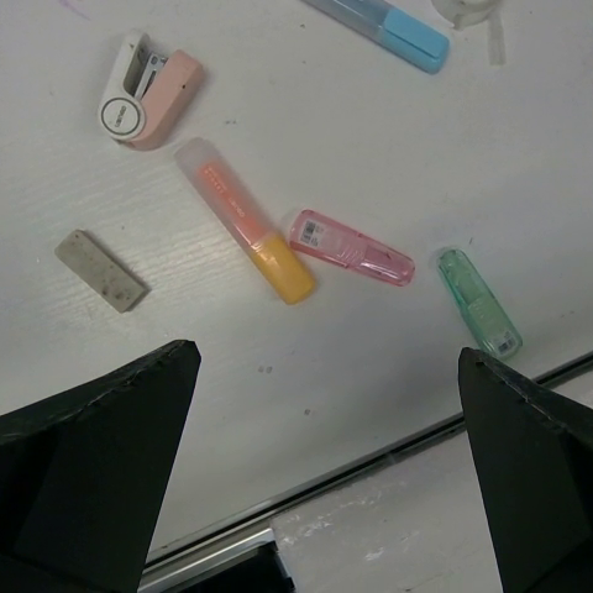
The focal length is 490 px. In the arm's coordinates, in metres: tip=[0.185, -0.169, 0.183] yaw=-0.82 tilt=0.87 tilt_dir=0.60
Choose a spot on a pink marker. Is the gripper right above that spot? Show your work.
Pink marker: at (351, 247)
Where the gripper would land: (291, 319)
Offset right in the image ≈ 0.037 m
Offset up in the image ≈ 0.047 m
Image right, in the arm's axes = (cos(yaw), sin(yaw)) = (cos(-0.82), sin(-0.82)) = (0.682, -0.731)
Image up, in the arm's axes = (-sin(yaw), cos(yaw)) = (0.731, 0.682)
Move = offset right × image right + offset up × image up = 0.037 × (0.682, -0.731) + 0.047 × (0.731, 0.682) = (0.060, 0.005) m
Goal = tip + move = (0.185, -0.169) + (0.060, 0.005) = (0.245, -0.164) m
Length of the move = √(0.060² + 0.005²) = 0.060 m
Lined up (within 0.02 m)? 0.060 ≥ 0.02, so no
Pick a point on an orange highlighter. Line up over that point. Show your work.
Orange highlighter: at (243, 236)
Where the gripper would land: (291, 319)
Offset right in the image ≈ -0.030 m
Offset up in the image ≈ 0.053 m
Image right, in the arm's axes = (cos(yaw), sin(yaw)) = (cos(-0.82), sin(-0.82)) = (0.682, -0.731)
Image up, in the arm's axes = (-sin(yaw), cos(yaw)) = (0.731, 0.682)
Move = offset right × image right + offset up × image up = -0.030 × (0.682, -0.731) + 0.053 × (0.731, 0.682) = (0.018, 0.058) m
Goal = tip + move = (0.185, -0.169) + (0.018, 0.058) = (0.203, -0.111) m
Length of the move = √(0.018² + 0.058²) = 0.061 m
Lined up before the move (within 0.02 m)? 0.061 ≥ 0.02, so no
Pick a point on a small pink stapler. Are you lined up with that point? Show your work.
Small pink stapler: at (145, 101)
Where the gripper would land: (291, 319)
Offset right in the image ≈ -0.085 m
Offset up in the image ≈ 0.127 m
Image right, in the arm's axes = (cos(yaw), sin(yaw)) = (cos(-0.82), sin(-0.82)) = (0.682, -0.731)
Image up, in the arm's axes = (-sin(yaw), cos(yaw)) = (0.731, 0.682)
Move = offset right × image right + offset up × image up = -0.085 × (0.682, -0.731) + 0.127 × (0.731, 0.682) = (0.035, 0.149) m
Goal = tip + move = (0.185, -0.169) + (0.035, 0.149) = (0.220, -0.020) m
Length of the move = √(0.035² + 0.149²) = 0.153 m
Lined up (within 0.02 m)? 0.153 ≥ 0.02, so no
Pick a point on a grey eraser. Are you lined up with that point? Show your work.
Grey eraser: at (101, 271)
Where the gripper would land: (291, 319)
Offset right in the image ≈ -0.115 m
Offset up in the image ≈ 0.031 m
Image right, in the arm's axes = (cos(yaw), sin(yaw)) = (cos(-0.82), sin(-0.82)) = (0.682, -0.731)
Image up, in the arm's axes = (-sin(yaw), cos(yaw)) = (0.731, 0.682)
Move = offset right × image right + offset up × image up = -0.115 × (0.682, -0.731) + 0.031 × (0.731, 0.682) = (-0.056, 0.105) m
Goal = tip + move = (0.185, -0.169) + (-0.056, 0.105) = (0.129, -0.064) m
Length of the move = √((-0.056)² + 0.105²) = 0.119 m
Lined up (within 0.02 m)? 0.119 ≥ 0.02, so no
